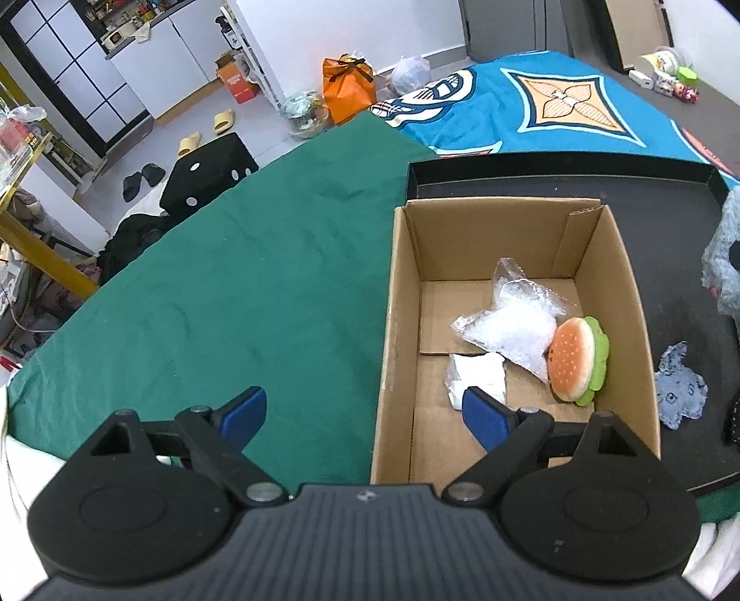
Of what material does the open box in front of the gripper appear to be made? The open box appears to be made of brown cardboard.
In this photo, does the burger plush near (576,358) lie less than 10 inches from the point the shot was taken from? yes
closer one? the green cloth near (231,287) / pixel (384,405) pixel (384,405)
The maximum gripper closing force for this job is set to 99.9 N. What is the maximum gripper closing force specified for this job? The maximum gripper closing force is 99.9 N.
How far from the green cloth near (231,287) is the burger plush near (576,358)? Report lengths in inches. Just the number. 14.2
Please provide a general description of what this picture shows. A black robotic gripper is positioned over a work surface that holds an open box with several items inside, with a cluttered room visible in the background.
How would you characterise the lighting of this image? Bright and fairly even.
